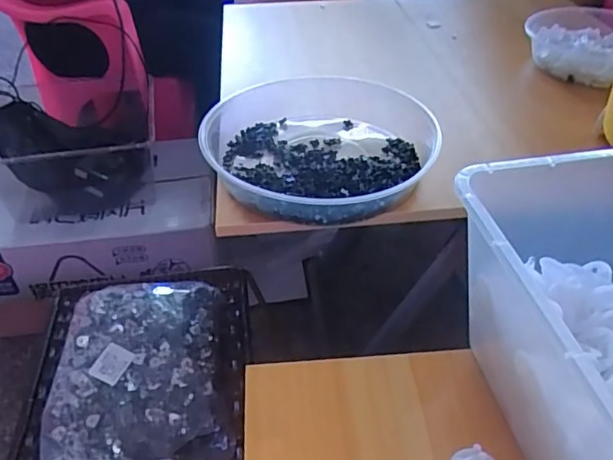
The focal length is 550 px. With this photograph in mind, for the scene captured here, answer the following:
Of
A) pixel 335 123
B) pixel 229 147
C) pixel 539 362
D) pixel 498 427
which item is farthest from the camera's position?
pixel 335 123

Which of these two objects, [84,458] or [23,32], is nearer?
[84,458]

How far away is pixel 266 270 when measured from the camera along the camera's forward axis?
1231mm

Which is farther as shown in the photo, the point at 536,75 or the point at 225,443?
the point at 536,75

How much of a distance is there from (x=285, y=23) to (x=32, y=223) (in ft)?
2.181

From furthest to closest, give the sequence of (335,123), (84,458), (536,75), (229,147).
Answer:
(536,75), (335,123), (229,147), (84,458)

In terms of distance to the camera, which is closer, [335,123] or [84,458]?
[84,458]

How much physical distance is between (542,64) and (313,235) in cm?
60.9

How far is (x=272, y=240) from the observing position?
1243mm

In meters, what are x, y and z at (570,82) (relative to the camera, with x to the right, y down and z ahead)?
(0.401, -0.224, 0.820)

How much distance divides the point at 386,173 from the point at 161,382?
316mm

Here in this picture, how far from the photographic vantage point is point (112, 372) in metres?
0.567

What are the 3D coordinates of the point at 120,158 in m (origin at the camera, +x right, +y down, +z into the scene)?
(-0.378, -0.145, 1.110)

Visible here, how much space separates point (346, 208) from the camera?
470mm

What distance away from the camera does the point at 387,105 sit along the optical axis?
0.628 metres

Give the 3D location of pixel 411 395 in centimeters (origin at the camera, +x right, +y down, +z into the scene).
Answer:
(7.6, 12.0, 39.8)

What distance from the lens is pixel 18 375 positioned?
1.039 metres

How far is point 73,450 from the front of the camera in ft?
1.751

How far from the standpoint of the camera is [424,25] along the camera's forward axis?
1068mm

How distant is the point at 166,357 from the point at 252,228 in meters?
0.196

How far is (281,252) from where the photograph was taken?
4.060 feet

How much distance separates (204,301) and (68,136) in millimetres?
682

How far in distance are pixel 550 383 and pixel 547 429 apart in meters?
0.025
